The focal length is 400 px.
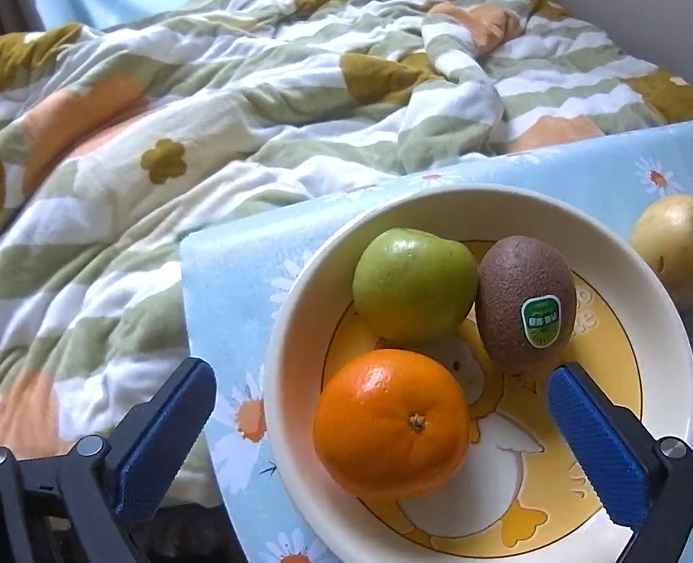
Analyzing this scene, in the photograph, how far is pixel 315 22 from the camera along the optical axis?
2.525 ft

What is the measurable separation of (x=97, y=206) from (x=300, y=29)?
0.595 metres

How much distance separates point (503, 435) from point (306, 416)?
8.7 cm

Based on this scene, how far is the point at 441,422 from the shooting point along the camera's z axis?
0.126 metres

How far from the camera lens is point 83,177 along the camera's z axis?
0.452 metres

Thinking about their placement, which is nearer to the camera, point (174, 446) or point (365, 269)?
point (174, 446)

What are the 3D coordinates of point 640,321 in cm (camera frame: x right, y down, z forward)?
(15.4, 2.5, 16.6)

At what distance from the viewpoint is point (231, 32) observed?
0.634 m

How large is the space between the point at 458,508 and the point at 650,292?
14.3cm

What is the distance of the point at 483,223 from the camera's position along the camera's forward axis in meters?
0.202

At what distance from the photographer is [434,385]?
5.16 inches

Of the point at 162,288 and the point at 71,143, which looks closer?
the point at 162,288

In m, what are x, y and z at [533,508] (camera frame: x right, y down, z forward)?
(0.078, 0.102, 0.139)

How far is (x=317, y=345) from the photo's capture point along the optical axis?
0.564 feet

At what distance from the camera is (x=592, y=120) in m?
0.508

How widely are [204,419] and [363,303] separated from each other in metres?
0.077

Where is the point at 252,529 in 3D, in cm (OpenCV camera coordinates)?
(-4.3, 10.9, 14.5)

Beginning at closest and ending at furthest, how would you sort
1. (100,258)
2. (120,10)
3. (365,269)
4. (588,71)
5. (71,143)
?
(365,269)
(100,258)
(71,143)
(588,71)
(120,10)

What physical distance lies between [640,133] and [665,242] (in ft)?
0.656

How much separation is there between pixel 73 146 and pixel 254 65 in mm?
342

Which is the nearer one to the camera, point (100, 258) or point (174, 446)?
point (174, 446)

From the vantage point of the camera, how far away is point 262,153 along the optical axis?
51.9cm

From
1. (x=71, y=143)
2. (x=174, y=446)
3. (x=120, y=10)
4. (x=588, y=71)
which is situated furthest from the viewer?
(x=120, y=10)
